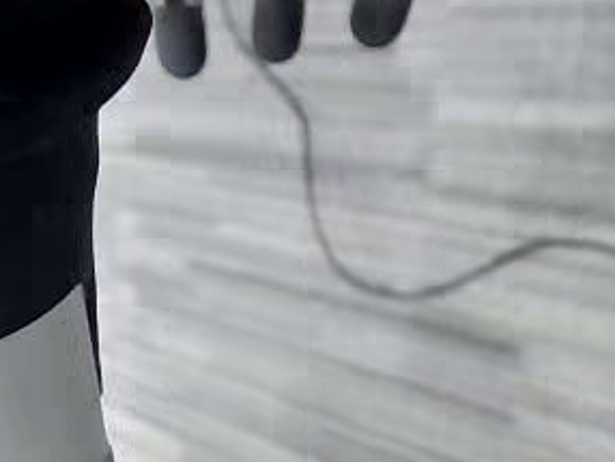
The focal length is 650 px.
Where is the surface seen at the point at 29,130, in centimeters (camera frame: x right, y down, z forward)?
(-2.7, -1.0, 6.2)

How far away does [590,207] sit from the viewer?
610mm

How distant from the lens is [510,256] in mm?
662

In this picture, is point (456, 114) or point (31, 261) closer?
point (31, 261)

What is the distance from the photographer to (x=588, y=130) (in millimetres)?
595

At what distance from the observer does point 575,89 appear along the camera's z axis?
0.59 metres

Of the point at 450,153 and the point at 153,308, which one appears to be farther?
the point at 153,308

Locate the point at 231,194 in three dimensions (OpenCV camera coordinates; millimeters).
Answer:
(-100, -50, 852)

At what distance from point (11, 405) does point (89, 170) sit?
0.03 metres

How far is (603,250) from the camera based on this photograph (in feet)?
2.01

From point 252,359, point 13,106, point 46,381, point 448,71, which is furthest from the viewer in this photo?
point 252,359

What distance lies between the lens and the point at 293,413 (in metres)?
0.87

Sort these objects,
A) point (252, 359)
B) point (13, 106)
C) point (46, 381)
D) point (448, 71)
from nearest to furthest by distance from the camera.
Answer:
point (13, 106) < point (46, 381) < point (448, 71) < point (252, 359)

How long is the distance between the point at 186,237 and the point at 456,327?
1.305 ft

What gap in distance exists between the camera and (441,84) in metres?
0.66

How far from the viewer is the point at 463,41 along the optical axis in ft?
2.10

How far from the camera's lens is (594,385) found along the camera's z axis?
2.111ft

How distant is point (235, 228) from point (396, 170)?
9.89 inches

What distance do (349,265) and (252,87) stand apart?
9.84 inches

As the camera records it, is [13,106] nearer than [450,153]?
Yes

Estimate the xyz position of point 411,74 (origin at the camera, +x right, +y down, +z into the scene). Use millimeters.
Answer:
(110, -167, 677)

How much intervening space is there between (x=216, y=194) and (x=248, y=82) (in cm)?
15.9

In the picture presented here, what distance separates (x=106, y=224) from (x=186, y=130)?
236mm
